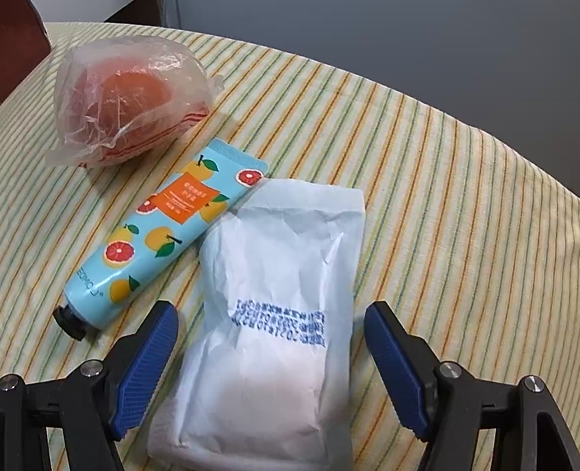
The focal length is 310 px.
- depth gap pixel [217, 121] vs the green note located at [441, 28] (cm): Green note not found
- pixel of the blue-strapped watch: No blue-strapped watch in view
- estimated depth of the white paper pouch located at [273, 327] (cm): 9.9
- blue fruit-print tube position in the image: [167, 226]
